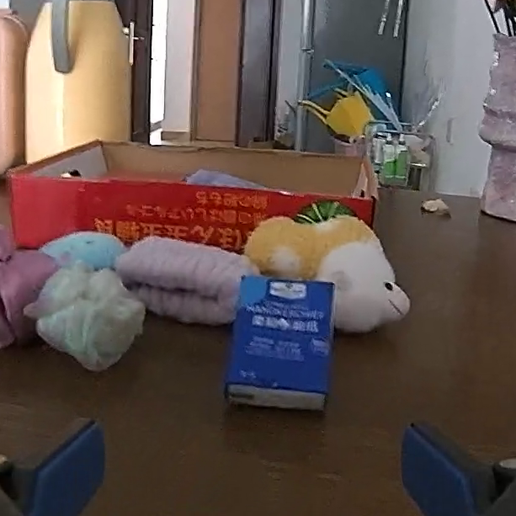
If an object at the centre and the cardboard box at (125, 190) were listed from right to left, would the cardboard box at (125, 190) be listed before or after the centre object?

after

The cardboard box at (125, 190) should sit in the middle of the final image. Trimming is not allowed, only adding canvas: which side, right or left?

left

